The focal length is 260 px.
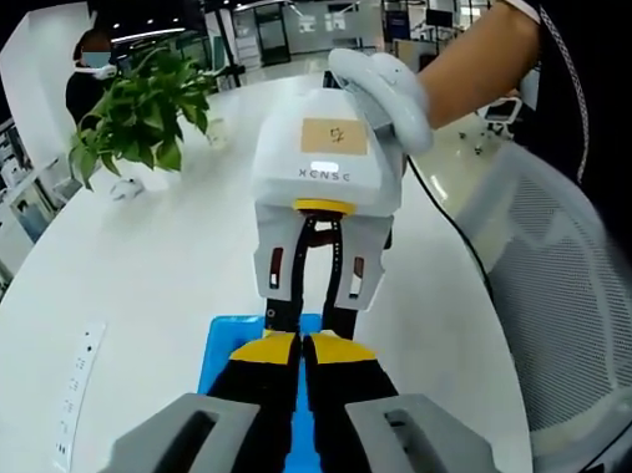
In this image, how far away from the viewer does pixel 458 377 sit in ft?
0.75

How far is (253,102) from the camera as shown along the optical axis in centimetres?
107.3

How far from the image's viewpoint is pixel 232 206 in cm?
49.8

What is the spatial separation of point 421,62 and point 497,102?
3.25 meters

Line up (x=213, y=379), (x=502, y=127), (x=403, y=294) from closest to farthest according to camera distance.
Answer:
(x=213, y=379) < (x=403, y=294) < (x=502, y=127)

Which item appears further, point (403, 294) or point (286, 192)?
point (403, 294)

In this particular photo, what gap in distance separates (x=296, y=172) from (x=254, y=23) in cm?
681.9

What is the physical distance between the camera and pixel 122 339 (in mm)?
296

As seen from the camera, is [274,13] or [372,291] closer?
[372,291]

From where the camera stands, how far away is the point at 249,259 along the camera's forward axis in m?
0.39

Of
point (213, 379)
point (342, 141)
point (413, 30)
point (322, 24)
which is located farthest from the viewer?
point (322, 24)

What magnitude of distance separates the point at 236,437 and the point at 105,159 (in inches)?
25.52

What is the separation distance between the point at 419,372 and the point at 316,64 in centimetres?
625.0

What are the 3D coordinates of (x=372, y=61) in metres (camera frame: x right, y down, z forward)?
(0.026, -0.075, 0.094)

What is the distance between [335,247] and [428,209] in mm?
313

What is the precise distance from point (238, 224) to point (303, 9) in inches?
252.32

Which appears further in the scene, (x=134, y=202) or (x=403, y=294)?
(x=134, y=202)

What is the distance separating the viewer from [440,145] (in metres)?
2.08

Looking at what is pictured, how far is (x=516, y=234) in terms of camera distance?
1.004 ft

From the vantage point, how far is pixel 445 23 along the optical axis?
312.2 cm

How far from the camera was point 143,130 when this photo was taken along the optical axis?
430 mm

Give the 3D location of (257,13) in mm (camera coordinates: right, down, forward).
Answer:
(-1294, -5174, 4375)

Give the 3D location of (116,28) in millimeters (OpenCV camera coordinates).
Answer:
(-3885, -4024, 2752)
